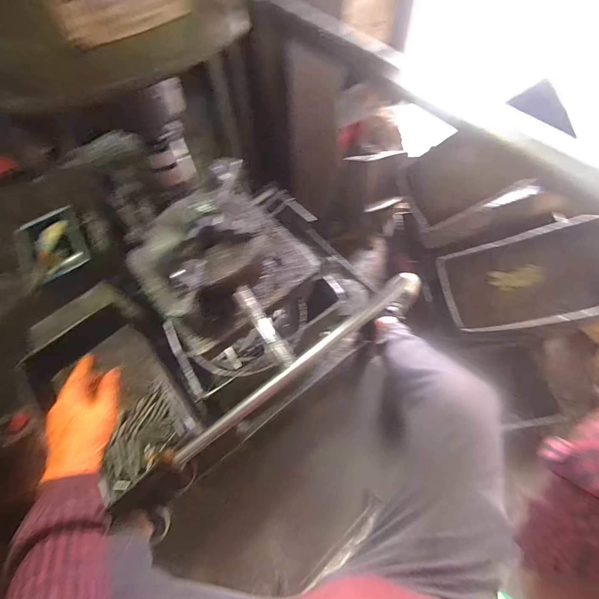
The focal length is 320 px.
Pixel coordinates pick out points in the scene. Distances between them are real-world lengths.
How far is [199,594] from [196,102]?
136.3cm

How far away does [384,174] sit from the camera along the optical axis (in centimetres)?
165.7

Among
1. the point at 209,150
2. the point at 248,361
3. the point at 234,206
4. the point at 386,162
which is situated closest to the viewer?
the point at 234,206

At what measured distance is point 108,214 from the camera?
0.711 meters

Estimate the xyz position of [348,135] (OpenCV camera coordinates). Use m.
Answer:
(0.231, -0.780, 1.521)

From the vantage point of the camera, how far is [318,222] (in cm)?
167.3

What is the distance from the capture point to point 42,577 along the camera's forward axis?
1.170 feet

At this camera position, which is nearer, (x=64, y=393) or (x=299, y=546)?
(x=64, y=393)

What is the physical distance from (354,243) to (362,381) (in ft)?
2.540

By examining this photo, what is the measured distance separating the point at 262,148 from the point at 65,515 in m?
1.357

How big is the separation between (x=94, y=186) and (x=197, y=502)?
1104 mm

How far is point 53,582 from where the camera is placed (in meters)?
0.355

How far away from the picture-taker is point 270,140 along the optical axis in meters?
1.376

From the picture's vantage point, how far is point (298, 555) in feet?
3.853

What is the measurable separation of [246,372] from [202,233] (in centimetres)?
40.7

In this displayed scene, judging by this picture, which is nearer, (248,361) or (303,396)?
(248,361)

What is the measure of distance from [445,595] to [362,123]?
5.396ft

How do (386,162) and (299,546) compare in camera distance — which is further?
(386,162)

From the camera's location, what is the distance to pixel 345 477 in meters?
1.314

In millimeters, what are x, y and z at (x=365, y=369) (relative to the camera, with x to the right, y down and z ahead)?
(297, 316, 1450)

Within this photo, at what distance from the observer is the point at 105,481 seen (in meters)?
0.749

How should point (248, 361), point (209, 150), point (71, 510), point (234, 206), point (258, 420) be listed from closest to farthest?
point (71, 510) → point (234, 206) → point (248, 361) → point (258, 420) → point (209, 150)

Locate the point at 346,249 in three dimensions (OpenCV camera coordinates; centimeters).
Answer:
(26.7, -28.4, 180.7)
